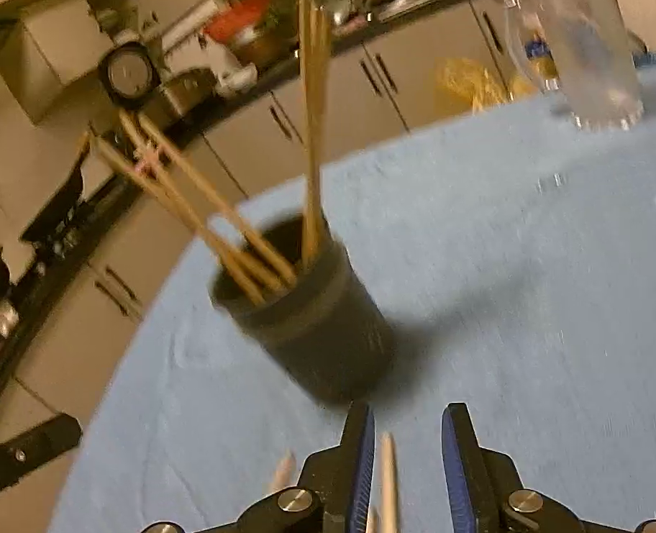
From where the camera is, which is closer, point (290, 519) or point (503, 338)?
point (290, 519)

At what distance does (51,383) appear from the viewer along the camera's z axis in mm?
907

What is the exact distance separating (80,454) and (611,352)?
20.32 inches

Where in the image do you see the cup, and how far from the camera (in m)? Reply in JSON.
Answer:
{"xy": [319, 322], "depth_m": 0.234}

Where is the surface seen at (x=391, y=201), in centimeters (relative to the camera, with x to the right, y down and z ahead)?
(6.2, -6.5, 43.4)

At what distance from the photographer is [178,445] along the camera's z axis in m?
0.33

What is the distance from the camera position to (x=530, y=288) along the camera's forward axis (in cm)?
25.9

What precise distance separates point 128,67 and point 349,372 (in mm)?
1853

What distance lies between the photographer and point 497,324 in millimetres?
253

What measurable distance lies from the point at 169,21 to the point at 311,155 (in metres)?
2.13

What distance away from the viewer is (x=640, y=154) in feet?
0.95

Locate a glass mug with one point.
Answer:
[591,56]

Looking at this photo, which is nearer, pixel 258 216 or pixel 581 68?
pixel 581 68

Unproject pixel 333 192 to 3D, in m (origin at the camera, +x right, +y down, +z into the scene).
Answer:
(0.005, -0.089, 0.527)

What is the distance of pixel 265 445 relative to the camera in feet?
0.93

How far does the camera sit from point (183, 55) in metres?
1.95

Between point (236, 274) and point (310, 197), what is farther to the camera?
point (236, 274)

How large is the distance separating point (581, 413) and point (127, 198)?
1.36 m

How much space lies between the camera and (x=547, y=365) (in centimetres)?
21.2
